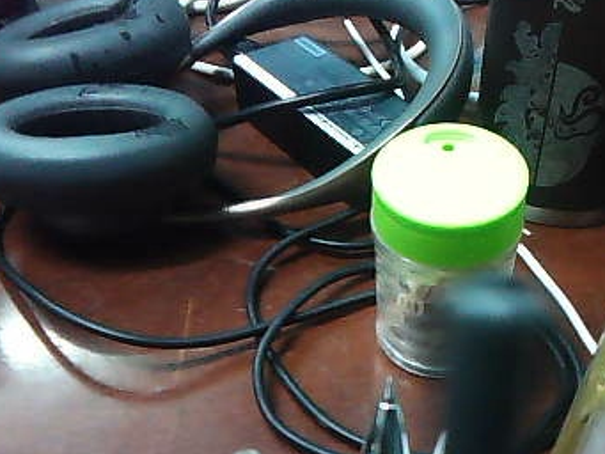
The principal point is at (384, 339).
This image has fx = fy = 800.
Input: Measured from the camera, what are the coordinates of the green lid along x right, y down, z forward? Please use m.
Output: [0.019, -0.029, 0.248]
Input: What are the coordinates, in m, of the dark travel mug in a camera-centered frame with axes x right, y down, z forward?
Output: [0.079, -0.108, 0.310]
